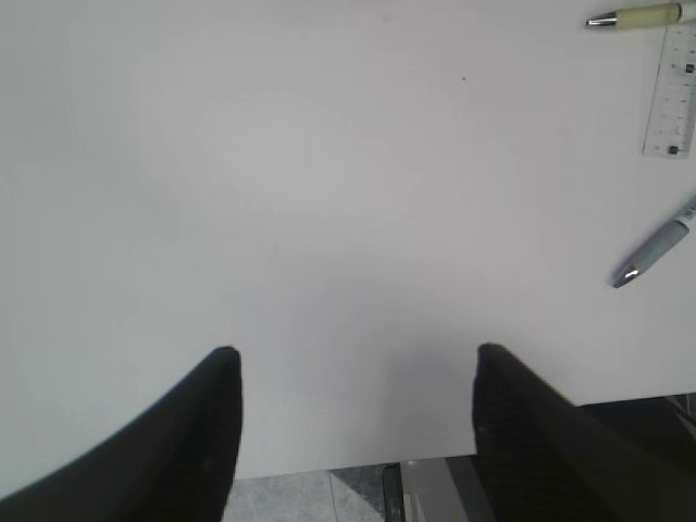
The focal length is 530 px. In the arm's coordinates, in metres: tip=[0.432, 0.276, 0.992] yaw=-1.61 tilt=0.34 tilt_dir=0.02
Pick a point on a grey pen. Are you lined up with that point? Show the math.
Grey pen: pixel (675, 228)
Going straight down, the gripper lands at: (360, 283)
Error right in the image ≈ 0.197 m
Error up in the image ≈ 0.039 m
Image right, in the arm's axes = (cos(yaw), sin(yaw)) = (cos(-1.61), sin(-1.61)) = (-0.039, -0.999)
Image up, in the arm's axes = (-sin(yaw), cos(yaw)) = (0.999, -0.039)
Move = error right × image right + error up × image up = 0.197 × (-0.039, -0.999) + 0.039 × (0.999, -0.039) = (0.031, -0.198) m
New position = tip + move = (0.432, 0.276) + (0.031, -0.198) = (0.463, 0.078) m
Distance to move = √(0.031² + (-0.198)²) = 0.200 m
Lined up (within 0.02 m)? 0.200 ≥ 0.02, so no
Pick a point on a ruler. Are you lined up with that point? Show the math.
Ruler: pixel (672, 109)
Going straight down, the gripper lands at: (360, 283)
Error right in the image ≈ 0.196 m
Error up in the image ≈ 0.114 m
Image right, in the arm's axes = (cos(yaw), sin(yaw)) = (cos(-1.61), sin(-1.61)) = (-0.039, -0.999)
Image up, in the arm's axes = (-sin(yaw), cos(yaw)) = (0.999, -0.039)
Move = error right × image right + error up × image up = 0.196 × (-0.039, -0.999) + 0.114 × (0.999, -0.039) = (0.106, -0.200) m
New position = tip + move = (0.432, 0.276) + (0.106, -0.200) = (0.538, 0.076) m
Distance to move = √(0.106² + (-0.200)²) = 0.226 m
Lined up (within 0.02 m)? 0.226 ≥ 0.02, so no
